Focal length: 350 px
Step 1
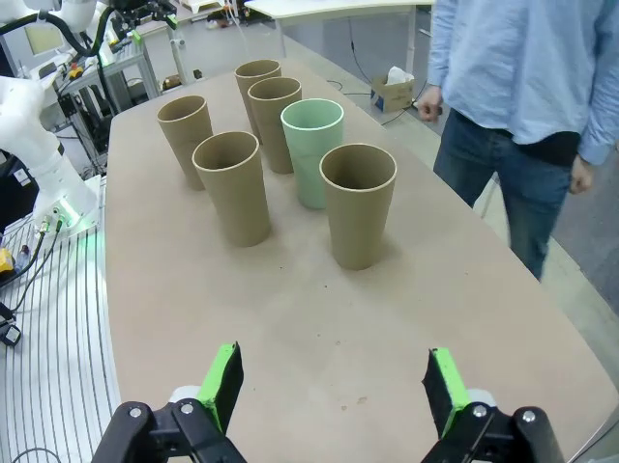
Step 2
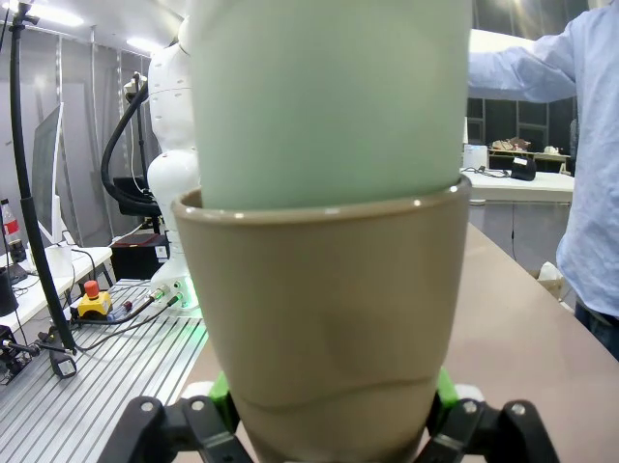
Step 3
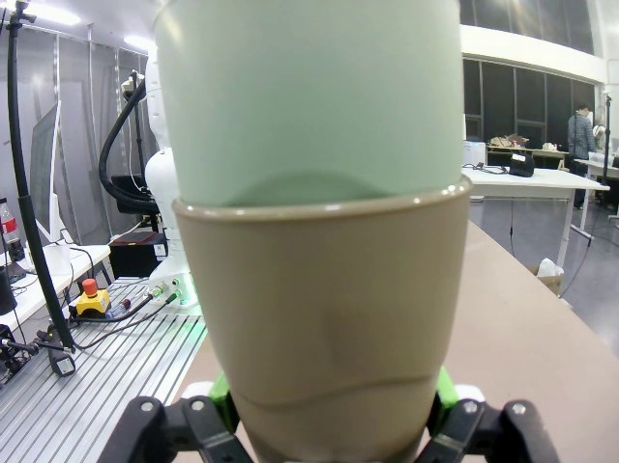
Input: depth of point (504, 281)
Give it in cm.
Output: approximately 59.0 centimeters
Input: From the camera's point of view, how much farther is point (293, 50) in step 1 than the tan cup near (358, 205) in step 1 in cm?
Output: approximately 335.9 centimeters
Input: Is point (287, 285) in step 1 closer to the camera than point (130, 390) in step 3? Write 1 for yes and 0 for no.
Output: 1
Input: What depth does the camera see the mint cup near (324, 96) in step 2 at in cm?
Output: approximately 5.6 centimeters
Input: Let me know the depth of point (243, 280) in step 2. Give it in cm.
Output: approximately 6.5 centimeters
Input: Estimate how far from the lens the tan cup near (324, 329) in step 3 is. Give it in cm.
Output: approximately 6.5 centimeters
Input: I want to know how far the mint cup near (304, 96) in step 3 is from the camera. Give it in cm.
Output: approximately 5.3 centimeters
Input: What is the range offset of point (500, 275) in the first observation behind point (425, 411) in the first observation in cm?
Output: approximately 10.4 centimeters
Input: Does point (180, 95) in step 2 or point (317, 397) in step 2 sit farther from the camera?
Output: point (180, 95) in step 2
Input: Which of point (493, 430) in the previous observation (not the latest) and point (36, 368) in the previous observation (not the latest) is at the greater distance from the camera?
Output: point (36, 368) in the previous observation (not the latest)
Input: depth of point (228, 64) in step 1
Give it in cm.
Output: approximately 344.6 centimeters
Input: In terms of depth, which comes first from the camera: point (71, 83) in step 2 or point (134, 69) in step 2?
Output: point (71, 83) in step 2
